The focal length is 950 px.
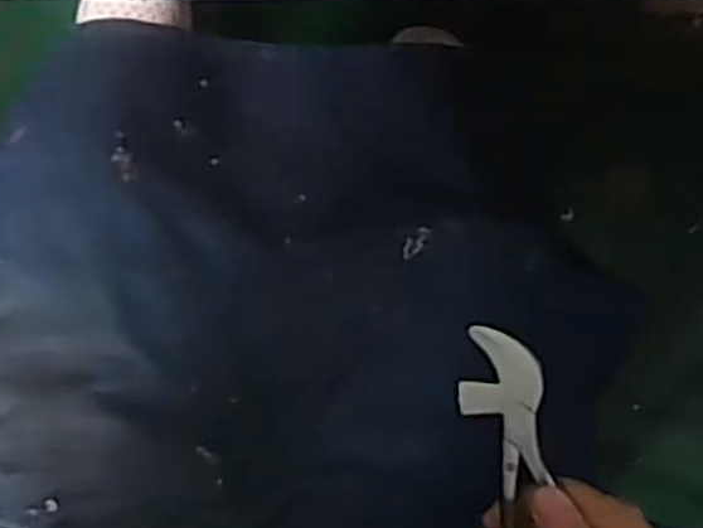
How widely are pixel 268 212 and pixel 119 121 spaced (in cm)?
9.8

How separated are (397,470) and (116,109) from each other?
0.835 feet

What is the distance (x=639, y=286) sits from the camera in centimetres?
107.6

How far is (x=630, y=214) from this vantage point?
1.06 meters

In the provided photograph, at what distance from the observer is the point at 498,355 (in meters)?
0.49

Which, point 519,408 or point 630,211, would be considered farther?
point 630,211

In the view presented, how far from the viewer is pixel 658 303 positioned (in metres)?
1.07

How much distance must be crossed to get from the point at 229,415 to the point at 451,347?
13.1 cm

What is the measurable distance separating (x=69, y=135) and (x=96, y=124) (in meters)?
0.01

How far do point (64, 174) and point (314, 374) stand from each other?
175 millimetres

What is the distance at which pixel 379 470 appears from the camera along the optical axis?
1.763 ft

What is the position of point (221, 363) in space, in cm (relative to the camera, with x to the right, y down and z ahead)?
(-7.4, 5.6, 54.1)

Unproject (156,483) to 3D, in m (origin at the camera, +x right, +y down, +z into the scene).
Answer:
(-0.106, 0.119, 0.518)

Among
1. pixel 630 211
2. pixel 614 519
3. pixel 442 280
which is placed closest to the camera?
pixel 614 519

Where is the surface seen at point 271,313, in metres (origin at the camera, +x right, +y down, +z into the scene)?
(-0.046, 0.028, 0.547)

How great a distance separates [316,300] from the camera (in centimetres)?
55.0

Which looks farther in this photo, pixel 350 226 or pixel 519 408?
pixel 350 226

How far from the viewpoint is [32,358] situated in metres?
0.50

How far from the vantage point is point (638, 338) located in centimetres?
108.3

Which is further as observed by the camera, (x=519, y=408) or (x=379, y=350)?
(x=379, y=350)

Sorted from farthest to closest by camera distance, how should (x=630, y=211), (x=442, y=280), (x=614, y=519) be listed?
(x=630, y=211), (x=442, y=280), (x=614, y=519)

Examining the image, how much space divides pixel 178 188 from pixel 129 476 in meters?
0.16

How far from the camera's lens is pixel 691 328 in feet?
3.53
